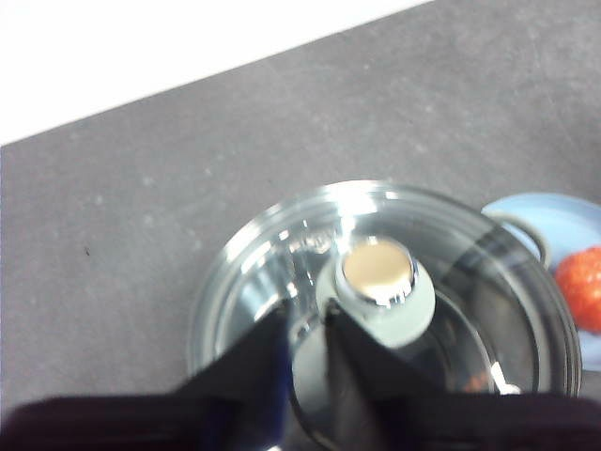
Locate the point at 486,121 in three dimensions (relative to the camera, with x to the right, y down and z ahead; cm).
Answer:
(25.1, -14.6, 60.0)

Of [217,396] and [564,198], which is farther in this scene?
[564,198]

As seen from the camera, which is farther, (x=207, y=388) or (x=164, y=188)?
(x=164, y=188)

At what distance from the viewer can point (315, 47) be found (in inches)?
29.92

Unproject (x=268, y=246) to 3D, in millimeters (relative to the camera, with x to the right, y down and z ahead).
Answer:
(-31, 16, 332)

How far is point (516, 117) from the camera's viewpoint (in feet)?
1.968

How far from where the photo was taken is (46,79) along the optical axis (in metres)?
0.613

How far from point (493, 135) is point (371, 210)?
0.326 meters

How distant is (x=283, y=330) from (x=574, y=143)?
589 mm

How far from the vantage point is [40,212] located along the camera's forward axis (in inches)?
22.13

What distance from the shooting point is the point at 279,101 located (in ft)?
2.190

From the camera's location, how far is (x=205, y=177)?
1.895 ft

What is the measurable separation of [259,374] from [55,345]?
439 millimetres

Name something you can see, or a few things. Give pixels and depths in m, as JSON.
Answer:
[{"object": "lid", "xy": [281, 253], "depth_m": 0.341}]

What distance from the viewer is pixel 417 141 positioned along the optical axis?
58.6 cm

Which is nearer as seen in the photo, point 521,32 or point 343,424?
point 343,424

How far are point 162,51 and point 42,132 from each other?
0.743ft

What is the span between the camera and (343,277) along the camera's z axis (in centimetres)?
24.0
